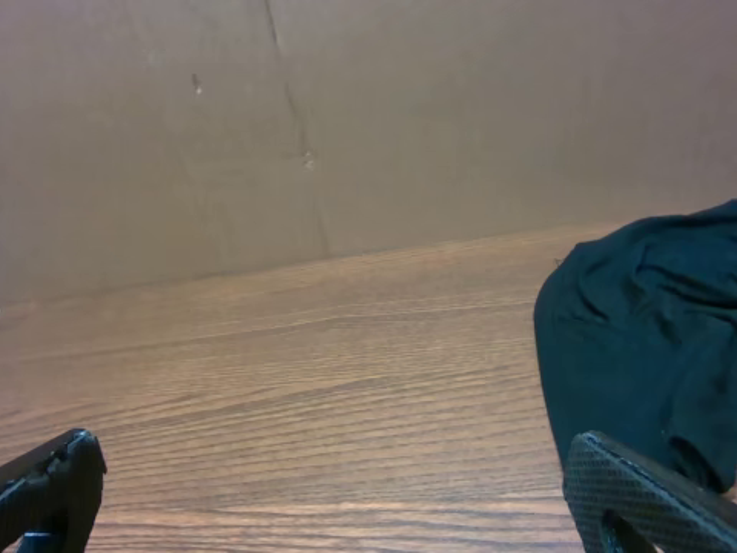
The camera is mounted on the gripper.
Do I correct left or right to get aligned with the black fabric at pixel x=684, y=301? Answer: right
How much further along its pointing direction must the tool tip go to reach the level of the black fabric at pixel x=684, y=301? Give it in centimeters. Answer: 28.6
